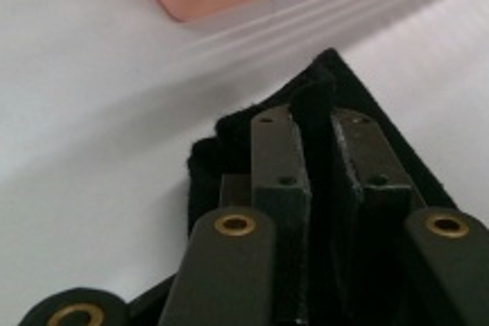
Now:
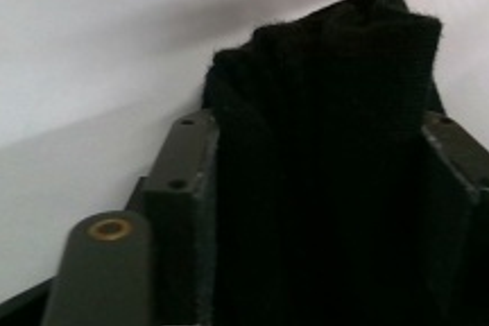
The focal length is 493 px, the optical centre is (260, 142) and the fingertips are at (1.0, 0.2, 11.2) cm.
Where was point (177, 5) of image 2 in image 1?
[175, 95]
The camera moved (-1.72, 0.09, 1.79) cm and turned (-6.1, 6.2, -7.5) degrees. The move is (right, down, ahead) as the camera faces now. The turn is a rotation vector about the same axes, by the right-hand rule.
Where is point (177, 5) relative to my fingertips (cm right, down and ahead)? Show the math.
Match in image 1: (175, 95)
Lens distortion: small
Without the rotation = (175, 95) rotated by (6.1, -6.2, 7.5) degrees = (128, 25)
Shift in x = 128 - 177 = -49 px
Pixels from centre = 128 - 260 = -132 px
Depth = (focal length × move right - pixels from centre × move ahead) / shift = (493 × (-1.72) - (-132) × 1.79) / (-49) = (-847.96 - (-236.28)) / (-49) = -611.68 / (-49) = 12.5 cm
Right of the camera = (x - centre x) × depth / focal length = (177 - 260) × 12.5 / 493 = -2.1 cm
Down from the camera = (y - centre y) × depth / focal length = (5 - 142) × 12.5 / 493 = -3.5 cm
Offset = (right, down, depth) - fingertips = (-2.1, -3.5, 12.5) - (1.0, 0.2, 11.2) = (-3.1, -3.7, 1.3) cm
Is that point where the fingertips would close? no
